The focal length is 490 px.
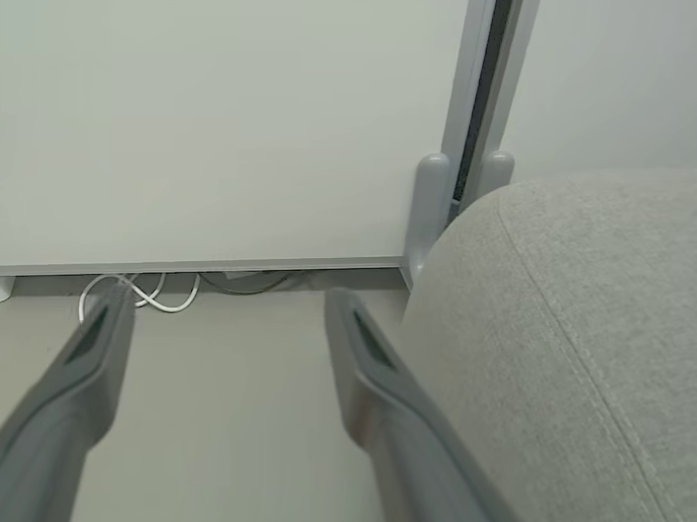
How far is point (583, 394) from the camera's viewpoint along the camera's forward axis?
0.789 feet

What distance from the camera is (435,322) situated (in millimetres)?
374

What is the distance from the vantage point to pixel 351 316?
0.312 feet

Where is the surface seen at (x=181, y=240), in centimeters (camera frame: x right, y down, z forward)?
(-24.6, -3.1, 68.8)

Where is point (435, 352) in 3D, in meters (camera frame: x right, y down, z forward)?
(0.060, 0.065, 0.364)

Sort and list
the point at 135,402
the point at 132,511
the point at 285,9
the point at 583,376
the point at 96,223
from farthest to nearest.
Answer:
the point at 96,223
the point at 135,402
the point at 285,9
the point at 132,511
the point at 583,376

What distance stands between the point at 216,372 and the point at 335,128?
0.36 meters

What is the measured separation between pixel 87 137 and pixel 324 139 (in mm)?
308

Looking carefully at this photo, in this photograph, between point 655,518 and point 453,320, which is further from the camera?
point 453,320

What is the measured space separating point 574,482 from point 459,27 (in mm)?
501

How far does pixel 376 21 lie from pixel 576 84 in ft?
0.83

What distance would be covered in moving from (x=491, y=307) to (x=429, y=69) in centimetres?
37.9

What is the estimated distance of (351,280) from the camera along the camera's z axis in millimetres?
833

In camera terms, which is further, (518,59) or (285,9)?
(518,59)

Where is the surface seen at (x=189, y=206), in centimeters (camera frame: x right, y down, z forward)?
(-22.2, -7.9, 65.5)

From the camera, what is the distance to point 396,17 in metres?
0.56

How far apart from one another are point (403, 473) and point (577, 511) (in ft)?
0.59

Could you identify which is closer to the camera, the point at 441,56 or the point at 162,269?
the point at 441,56

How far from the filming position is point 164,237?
2.228 ft

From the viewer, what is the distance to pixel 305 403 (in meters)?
0.62

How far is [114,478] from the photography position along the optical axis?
1.644ft

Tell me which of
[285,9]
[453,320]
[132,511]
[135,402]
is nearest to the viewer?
[453,320]

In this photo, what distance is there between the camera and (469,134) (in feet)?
2.18
